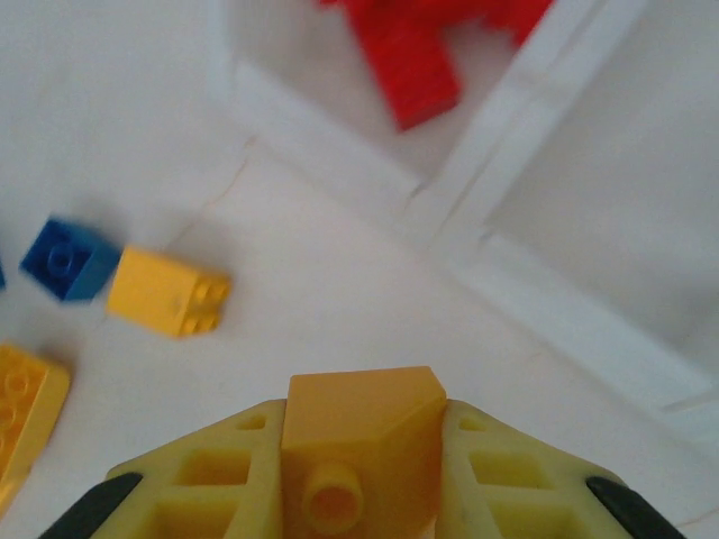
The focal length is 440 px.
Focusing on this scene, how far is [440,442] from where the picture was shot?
74mm

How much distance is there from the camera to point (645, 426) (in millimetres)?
189

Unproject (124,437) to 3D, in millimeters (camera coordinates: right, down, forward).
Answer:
(-122, 88, 228)

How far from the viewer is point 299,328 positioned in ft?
0.706

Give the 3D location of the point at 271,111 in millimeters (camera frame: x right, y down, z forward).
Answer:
(-35, -65, 180)

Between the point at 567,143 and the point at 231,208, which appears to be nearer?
the point at 567,143

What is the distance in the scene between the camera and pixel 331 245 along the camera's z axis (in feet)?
0.701

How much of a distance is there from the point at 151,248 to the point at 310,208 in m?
0.088

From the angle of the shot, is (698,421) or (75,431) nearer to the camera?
(698,421)

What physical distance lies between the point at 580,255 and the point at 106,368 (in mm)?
241

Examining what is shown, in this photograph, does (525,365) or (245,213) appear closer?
(525,365)

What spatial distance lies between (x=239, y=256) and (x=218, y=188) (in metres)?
0.037

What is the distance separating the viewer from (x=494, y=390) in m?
0.200

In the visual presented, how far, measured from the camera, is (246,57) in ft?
0.593

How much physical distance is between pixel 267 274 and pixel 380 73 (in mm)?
107

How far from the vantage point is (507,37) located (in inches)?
7.89

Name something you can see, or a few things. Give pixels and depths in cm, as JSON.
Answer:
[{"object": "yellow-orange lego", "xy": [360, 421], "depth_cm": 8.0}, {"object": "white tray", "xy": [529, 112], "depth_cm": 12.6}]

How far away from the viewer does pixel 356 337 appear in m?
0.210
